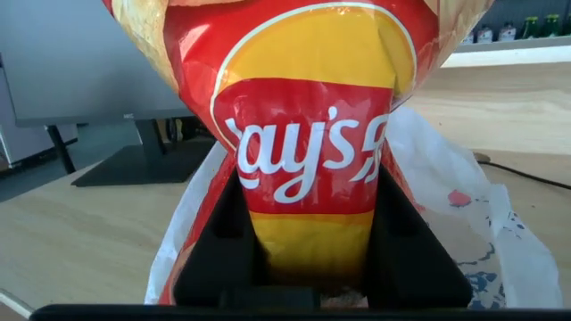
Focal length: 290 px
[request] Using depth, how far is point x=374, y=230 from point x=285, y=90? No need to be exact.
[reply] 4cm
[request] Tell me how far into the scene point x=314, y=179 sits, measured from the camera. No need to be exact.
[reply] 7cm
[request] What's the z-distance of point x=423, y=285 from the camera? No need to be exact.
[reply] 6cm
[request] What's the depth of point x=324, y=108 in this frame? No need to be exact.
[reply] 6cm
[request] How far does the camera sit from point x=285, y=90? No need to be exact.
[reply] 6cm
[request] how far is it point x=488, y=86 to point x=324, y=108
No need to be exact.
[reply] 54cm
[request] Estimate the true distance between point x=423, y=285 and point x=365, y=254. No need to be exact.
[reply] 2cm
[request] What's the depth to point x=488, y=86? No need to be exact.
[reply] 47cm
